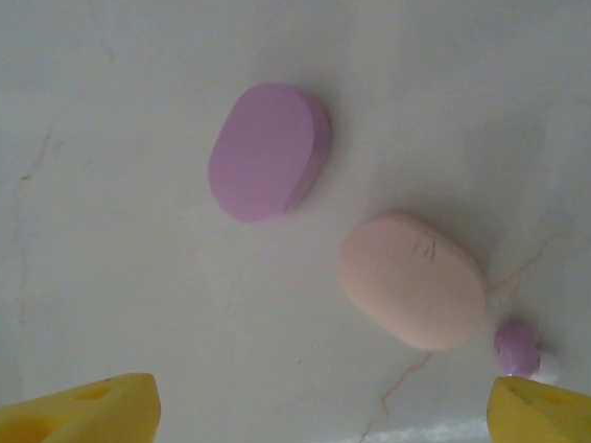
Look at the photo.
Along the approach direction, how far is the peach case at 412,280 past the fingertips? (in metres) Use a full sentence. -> Ignoring sideways offset, the peach case at 412,280 is ahead of the fingertips along the gripper's pointing direction by 0.060 m.
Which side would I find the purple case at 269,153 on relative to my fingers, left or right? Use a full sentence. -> With respect to the fingers, the purple case at 269,153 is located on the left.
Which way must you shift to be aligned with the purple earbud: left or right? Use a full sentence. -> Aligning the TCP with the purple earbud requires a shift to the right.
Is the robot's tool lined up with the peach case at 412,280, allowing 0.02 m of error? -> nope
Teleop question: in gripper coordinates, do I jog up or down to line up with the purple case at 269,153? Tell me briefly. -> Move the gripper up.
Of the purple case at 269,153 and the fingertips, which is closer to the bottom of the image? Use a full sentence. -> The fingertips are closer to the bottom edge than the purple case at 269,153.
